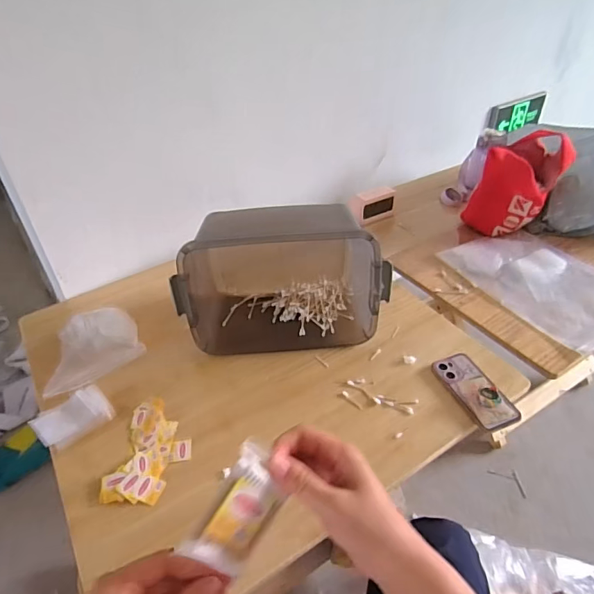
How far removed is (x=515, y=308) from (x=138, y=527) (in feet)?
2.866

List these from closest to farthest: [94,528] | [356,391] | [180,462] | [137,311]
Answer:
[94,528]
[180,462]
[356,391]
[137,311]

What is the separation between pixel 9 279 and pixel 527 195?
2194 mm

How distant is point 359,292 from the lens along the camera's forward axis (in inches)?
39.46

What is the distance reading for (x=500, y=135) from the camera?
1372mm

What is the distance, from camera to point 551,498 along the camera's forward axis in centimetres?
119.3

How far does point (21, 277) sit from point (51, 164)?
4.711 feet

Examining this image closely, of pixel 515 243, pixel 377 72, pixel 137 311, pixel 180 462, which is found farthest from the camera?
pixel 377 72

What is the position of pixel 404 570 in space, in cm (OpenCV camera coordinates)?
(7.5, 19.0, 31.5)

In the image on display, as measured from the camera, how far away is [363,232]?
79.7cm

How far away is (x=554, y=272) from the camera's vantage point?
109.6 cm

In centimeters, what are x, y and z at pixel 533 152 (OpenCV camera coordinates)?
(65.6, -40.2, 125.7)

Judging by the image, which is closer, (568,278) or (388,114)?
(568,278)

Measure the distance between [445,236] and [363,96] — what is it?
1.712ft

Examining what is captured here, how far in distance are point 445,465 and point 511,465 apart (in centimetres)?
17.9

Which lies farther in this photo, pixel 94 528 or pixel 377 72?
pixel 377 72

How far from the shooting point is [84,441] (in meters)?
0.773

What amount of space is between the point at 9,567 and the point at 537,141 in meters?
1.774

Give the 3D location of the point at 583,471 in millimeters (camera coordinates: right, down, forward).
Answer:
(773, 471, 1222)

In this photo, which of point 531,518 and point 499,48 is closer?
point 531,518

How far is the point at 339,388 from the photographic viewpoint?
2.755 feet

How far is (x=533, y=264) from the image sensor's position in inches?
44.11

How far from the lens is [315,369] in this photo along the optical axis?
876 millimetres
